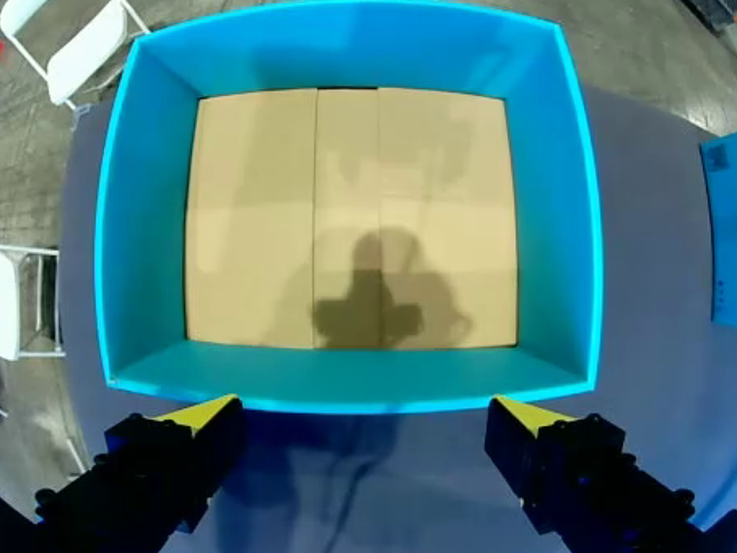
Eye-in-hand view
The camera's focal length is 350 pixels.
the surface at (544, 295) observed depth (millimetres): 284
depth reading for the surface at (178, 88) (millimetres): 282
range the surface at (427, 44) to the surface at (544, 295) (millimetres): 250
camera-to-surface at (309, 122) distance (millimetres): 335
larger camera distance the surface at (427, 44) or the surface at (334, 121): surface at (334, 121)
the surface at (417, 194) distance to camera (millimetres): 338
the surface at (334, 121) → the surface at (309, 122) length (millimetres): 26
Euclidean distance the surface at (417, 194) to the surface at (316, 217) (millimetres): 104
